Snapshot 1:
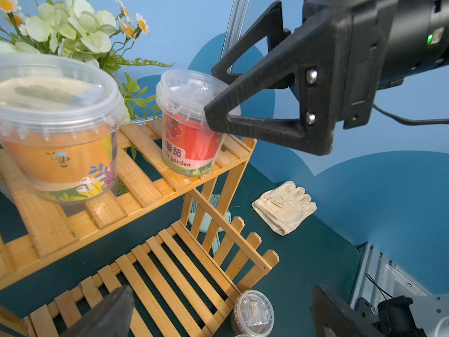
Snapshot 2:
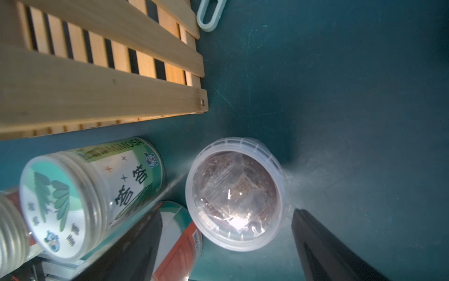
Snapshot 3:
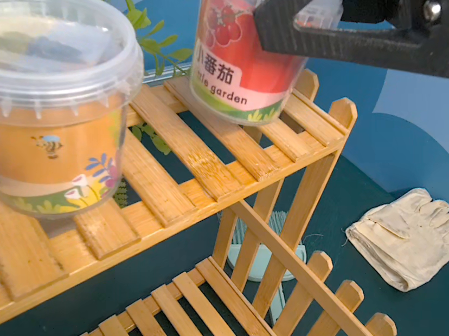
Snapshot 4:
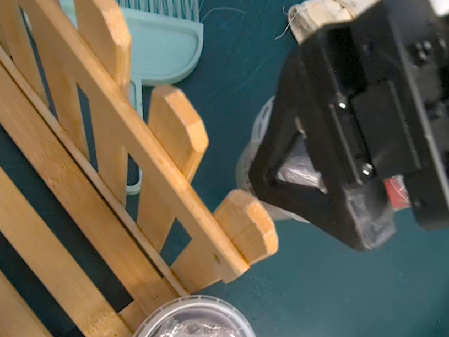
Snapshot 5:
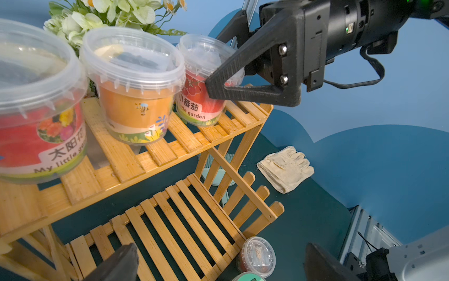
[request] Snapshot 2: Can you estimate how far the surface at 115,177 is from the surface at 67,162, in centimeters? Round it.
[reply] 3cm.
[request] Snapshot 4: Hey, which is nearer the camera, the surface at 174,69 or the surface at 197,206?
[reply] The surface at 197,206.
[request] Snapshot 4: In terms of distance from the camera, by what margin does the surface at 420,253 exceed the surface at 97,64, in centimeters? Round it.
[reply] 18cm.
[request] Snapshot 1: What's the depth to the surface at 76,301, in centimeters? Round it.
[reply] 28cm.
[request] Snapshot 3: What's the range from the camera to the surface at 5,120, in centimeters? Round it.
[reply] 12cm.
